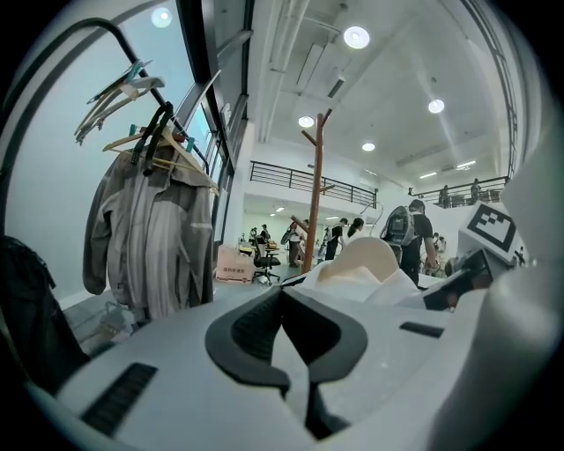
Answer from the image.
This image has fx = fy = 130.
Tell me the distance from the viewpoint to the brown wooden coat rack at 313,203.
Roughly 0.51 metres

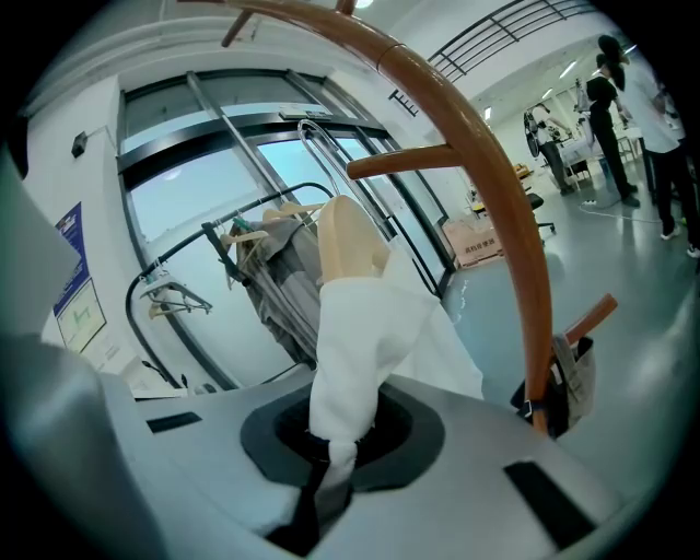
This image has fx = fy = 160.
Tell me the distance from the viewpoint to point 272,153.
Roughly 1.11 metres

